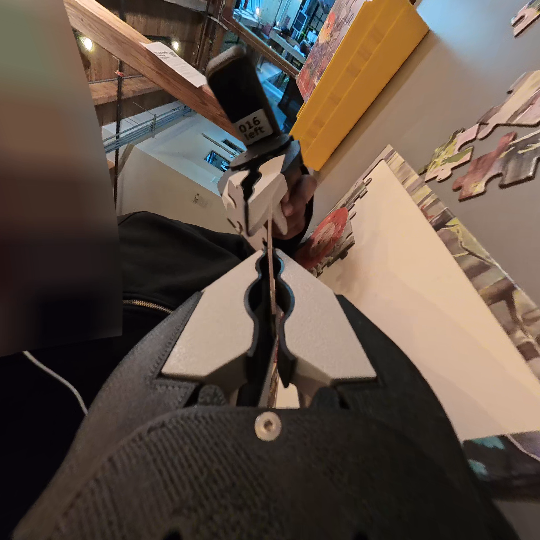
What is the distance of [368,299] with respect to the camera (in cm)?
17.4

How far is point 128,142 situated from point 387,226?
189.07 inches

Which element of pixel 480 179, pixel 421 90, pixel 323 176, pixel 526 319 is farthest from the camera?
pixel 323 176

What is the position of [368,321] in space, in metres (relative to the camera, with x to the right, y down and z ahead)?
(0.036, 0.018, 0.082)

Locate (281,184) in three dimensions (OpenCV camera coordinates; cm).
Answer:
(1.0, -7.1, 18.8)

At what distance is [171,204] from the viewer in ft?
13.959

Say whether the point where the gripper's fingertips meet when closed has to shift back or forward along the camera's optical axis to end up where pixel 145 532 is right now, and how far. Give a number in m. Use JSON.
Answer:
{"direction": "back", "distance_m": 0.116}

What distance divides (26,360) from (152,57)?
2.143 meters

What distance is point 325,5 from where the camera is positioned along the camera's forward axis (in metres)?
4.202

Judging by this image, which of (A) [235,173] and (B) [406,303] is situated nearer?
(B) [406,303]

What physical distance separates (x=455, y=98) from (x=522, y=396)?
9.40 inches

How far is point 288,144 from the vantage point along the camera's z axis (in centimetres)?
23.0

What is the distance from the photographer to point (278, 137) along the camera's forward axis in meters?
0.248

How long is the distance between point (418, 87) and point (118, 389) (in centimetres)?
39.9

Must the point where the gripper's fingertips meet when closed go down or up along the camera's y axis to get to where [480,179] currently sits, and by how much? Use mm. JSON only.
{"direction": "up", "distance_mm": 40}

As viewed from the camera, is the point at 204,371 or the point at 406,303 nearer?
the point at 204,371

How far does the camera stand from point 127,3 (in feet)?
9.874

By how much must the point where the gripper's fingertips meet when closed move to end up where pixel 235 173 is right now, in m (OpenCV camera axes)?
(-0.036, -0.087, 0.085)

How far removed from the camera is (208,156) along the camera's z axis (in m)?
4.808

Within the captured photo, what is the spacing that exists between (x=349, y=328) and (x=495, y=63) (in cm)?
25.0

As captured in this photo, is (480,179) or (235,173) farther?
(235,173)

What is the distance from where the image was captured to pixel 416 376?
2.53 inches

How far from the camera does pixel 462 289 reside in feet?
0.380

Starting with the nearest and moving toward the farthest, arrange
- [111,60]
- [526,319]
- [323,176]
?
[526,319] → [323,176] → [111,60]

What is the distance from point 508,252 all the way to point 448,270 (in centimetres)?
2.6

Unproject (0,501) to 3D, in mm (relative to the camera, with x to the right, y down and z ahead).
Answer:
(-202, 173, 169)

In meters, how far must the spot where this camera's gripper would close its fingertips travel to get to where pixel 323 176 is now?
0.377
